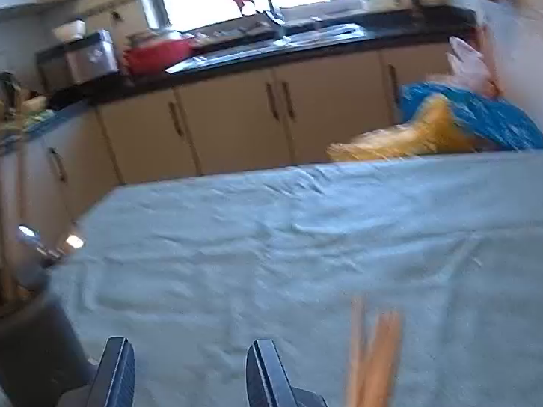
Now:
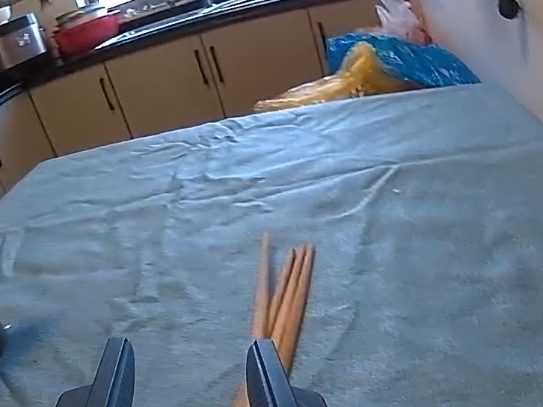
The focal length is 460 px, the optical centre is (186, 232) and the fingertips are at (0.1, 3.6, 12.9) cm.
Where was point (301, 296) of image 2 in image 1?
[391, 362]
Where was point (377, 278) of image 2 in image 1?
[459, 350]
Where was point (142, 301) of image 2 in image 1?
[235, 351]
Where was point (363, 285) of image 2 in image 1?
[447, 355]
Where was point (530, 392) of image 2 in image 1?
out of view
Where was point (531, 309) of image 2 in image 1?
out of view
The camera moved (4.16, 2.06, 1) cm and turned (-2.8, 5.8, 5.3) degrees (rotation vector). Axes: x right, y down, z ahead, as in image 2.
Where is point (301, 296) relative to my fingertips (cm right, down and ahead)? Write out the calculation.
Same point in image 1: (391, 362)
Lens distortion: too large to triangulate
Depth by eye ≈ 28.5 cm
Right of the camera ≈ 7.3 cm
Down from the camera ≈ 4.1 cm
Offset = (right, down, depth) - fingertips = (7.3, 4.1, 28.5) - (0.1, 3.6, 12.9) = (7.2, 0.5, 15.6) cm
Is that point where the fingertips would close? no
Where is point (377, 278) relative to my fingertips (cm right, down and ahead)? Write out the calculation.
Same point in image 1: (459, 350)
Lens distortion: too large to triangulate
Depth by eye ≈ 28.0 cm
Right of the camera ≈ 12.4 cm
Down from the camera ≈ 3.0 cm
Offset = (right, down, depth) - fingertips = (12.4, 3.0, 28.0) - (0.1, 3.6, 12.9) = (12.3, -0.6, 15.1) cm
Is that point where the fingertips would close? no
